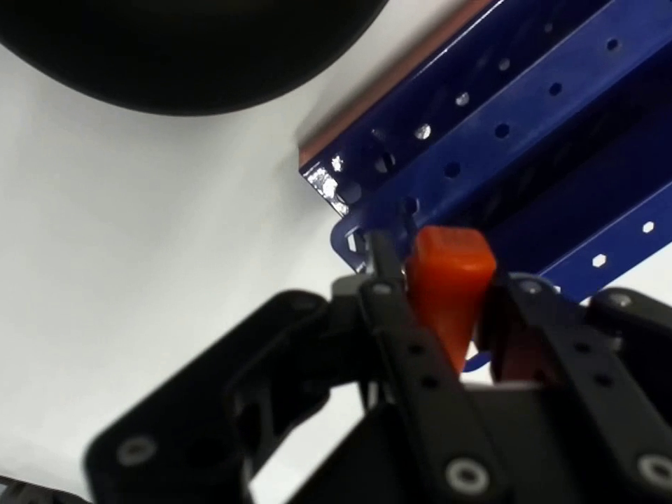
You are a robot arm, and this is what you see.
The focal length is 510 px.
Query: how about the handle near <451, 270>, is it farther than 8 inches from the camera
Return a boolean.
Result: false
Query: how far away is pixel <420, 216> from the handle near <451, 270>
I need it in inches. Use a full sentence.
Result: A straight line from the handle near <451, 270> to pixel <420, 216> would be 4.6 inches long.
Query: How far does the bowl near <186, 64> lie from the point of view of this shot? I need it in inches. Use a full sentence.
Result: The bowl near <186, 64> appears at a camera distance of 9.6 inches.
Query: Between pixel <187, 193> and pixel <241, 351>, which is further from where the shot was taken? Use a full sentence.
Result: Comparing pixel <187, 193> and pixel <241, 351>, the more distant object is pixel <187, 193>.
